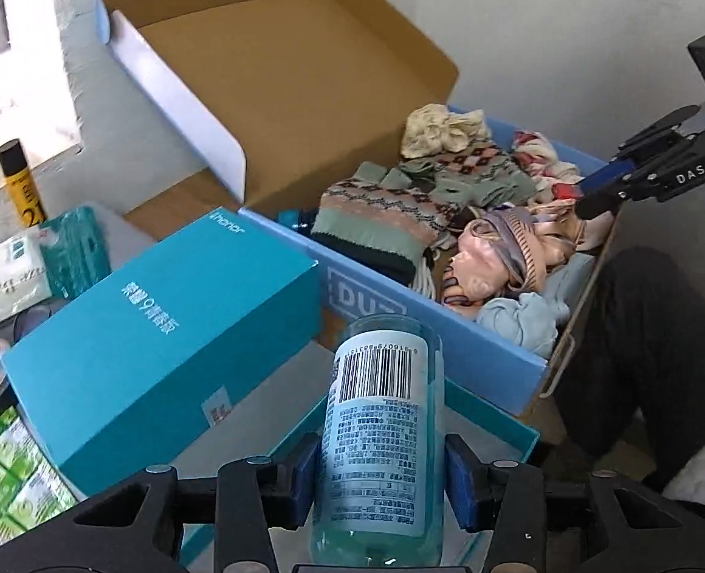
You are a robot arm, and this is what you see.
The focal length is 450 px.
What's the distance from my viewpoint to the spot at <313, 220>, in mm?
Around 357 mm
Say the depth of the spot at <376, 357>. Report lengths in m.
Around 0.139 m
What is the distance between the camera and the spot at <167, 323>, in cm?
Around 20.3 cm
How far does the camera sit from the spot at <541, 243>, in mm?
Around 301 mm
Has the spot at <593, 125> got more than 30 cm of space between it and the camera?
Yes
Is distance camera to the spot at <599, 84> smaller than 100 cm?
Yes
